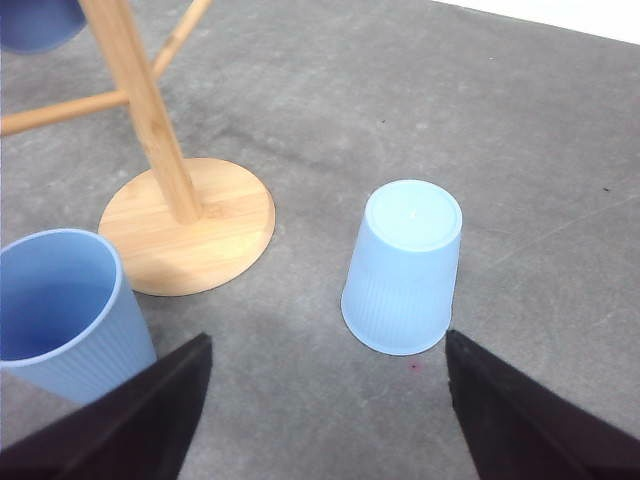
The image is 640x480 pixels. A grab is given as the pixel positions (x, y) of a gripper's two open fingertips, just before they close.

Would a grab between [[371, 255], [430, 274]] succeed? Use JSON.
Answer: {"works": false, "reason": "too_narrow"}

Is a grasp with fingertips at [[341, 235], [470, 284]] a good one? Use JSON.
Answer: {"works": true}

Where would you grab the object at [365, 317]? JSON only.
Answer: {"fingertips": [[341, 240], [473, 270]]}

